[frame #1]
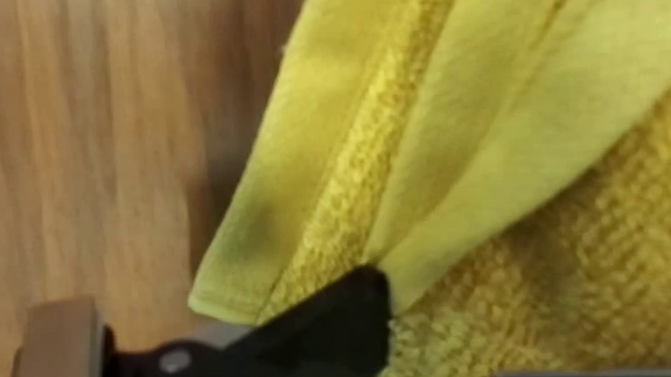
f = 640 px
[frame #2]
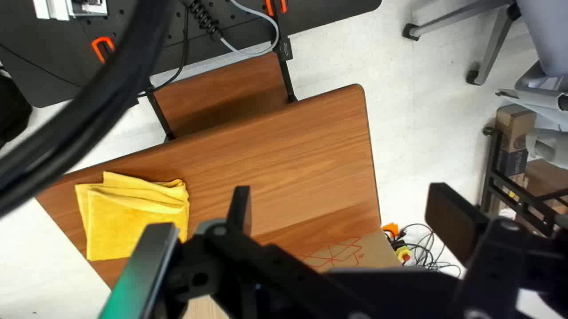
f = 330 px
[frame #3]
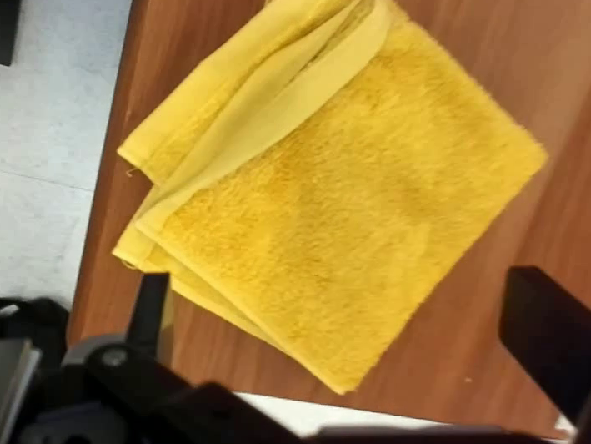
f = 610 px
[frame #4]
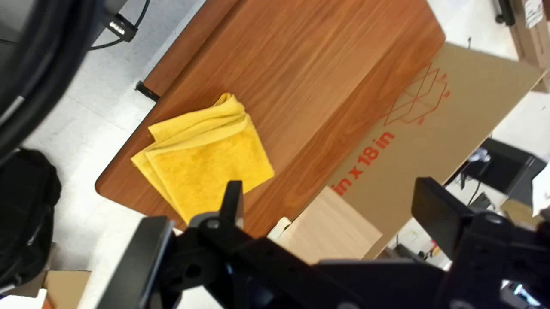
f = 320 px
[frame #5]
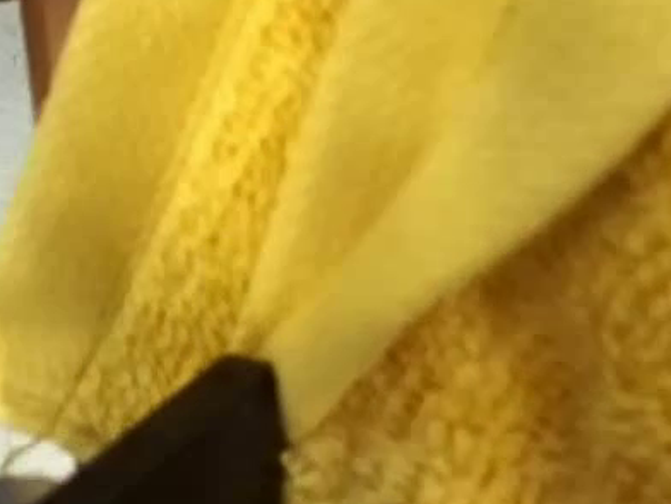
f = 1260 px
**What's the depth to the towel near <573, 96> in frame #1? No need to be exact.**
The towel near <573, 96> in frame #1 sits about 5 in away.

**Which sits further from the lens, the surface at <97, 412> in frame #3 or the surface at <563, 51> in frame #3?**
The surface at <563, 51> in frame #3 is further away.

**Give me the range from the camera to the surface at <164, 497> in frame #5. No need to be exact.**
It's 5 in away.

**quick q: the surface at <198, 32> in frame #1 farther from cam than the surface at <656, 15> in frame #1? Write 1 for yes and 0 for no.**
1

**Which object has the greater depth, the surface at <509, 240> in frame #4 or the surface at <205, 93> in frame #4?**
That's the surface at <205, 93> in frame #4.

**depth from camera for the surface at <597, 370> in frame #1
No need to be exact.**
5 in from the camera.

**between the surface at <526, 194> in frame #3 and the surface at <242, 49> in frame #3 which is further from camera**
The farther one is the surface at <526, 194> in frame #3.

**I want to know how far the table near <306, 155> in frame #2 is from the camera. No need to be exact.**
I'd say 23 in.

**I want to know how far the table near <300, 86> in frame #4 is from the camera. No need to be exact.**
I'd say 20 in.

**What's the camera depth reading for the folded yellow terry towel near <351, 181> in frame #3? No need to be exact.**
The camera is 11 in from the folded yellow terry towel near <351, 181> in frame #3.

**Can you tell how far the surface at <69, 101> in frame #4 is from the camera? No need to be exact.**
The surface at <69, 101> in frame #4 sits about 41 in away.

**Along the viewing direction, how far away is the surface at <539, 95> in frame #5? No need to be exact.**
5 in from the camera.

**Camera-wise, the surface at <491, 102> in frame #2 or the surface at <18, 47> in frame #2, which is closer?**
The surface at <18, 47> in frame #2 is nearer.

